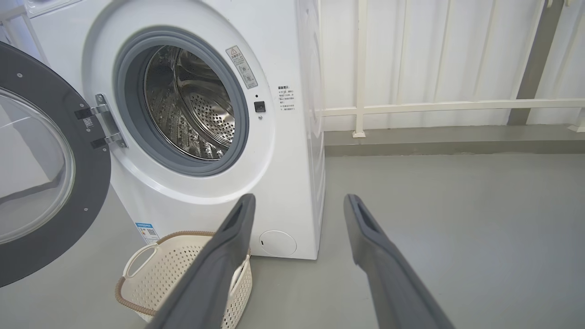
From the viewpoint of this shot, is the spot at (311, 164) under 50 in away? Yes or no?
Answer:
Yes
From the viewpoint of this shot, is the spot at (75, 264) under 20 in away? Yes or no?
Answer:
No
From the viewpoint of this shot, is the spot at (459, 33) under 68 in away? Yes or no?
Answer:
Yes
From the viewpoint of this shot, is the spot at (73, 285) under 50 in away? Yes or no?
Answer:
Yes
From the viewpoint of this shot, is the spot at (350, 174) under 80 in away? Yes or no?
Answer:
Yes
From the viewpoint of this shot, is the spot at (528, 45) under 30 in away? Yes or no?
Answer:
No
